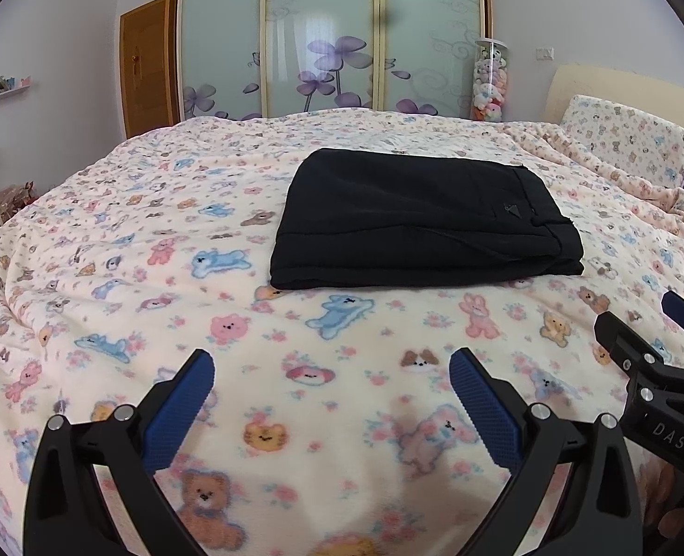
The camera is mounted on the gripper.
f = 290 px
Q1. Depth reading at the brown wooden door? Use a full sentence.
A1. In camera coordinates, the brown wooden door has a depth of 1745 mm.

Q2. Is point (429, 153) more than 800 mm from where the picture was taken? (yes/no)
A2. No

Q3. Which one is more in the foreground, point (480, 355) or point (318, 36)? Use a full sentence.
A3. Point (480, 355) and point (318, 36) differ in depth, and the closer of them is point (480, 355).

